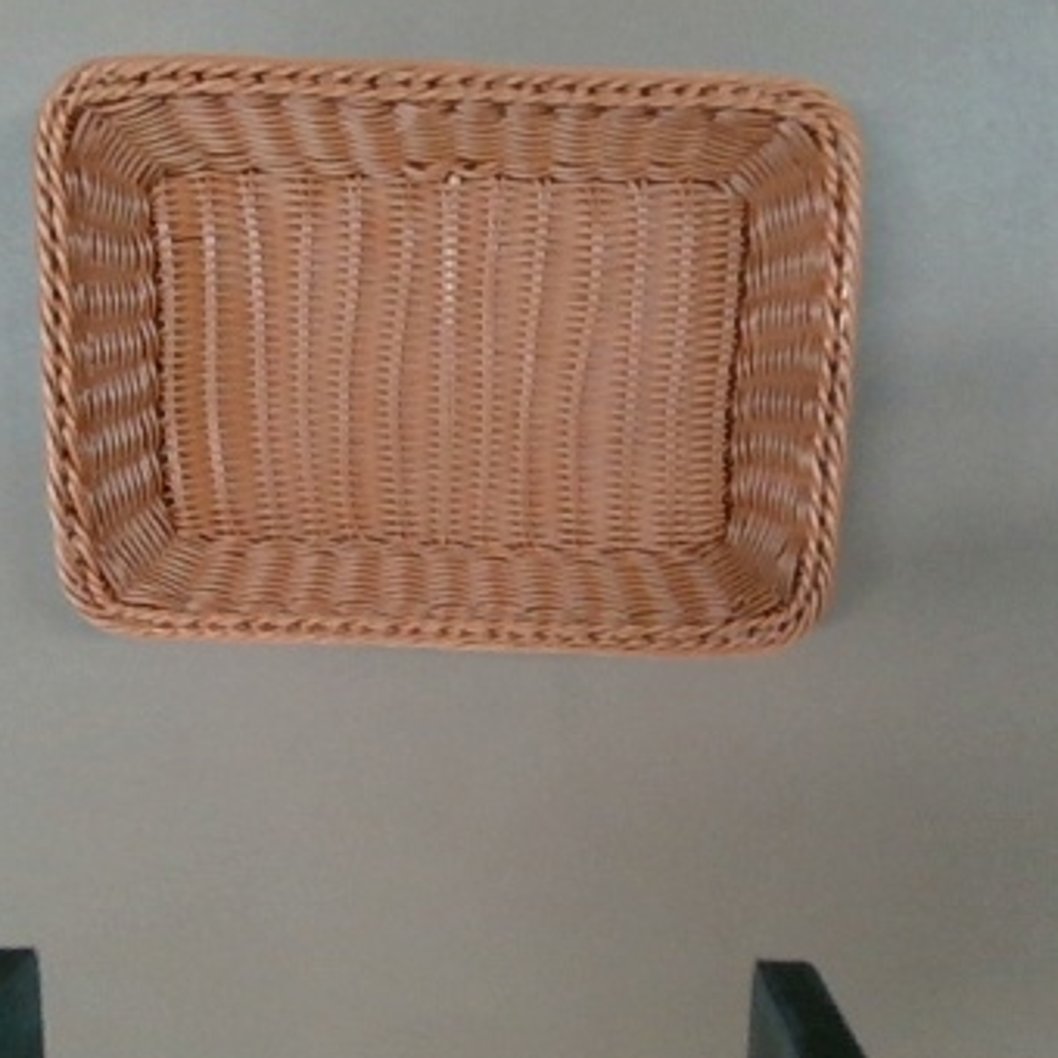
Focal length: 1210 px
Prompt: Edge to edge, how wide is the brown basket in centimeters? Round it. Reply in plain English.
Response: Approximately 25 cm.

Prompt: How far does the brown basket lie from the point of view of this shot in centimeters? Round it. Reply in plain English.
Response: 58 cm.

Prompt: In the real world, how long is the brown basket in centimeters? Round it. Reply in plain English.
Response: I'd say 34 cm.

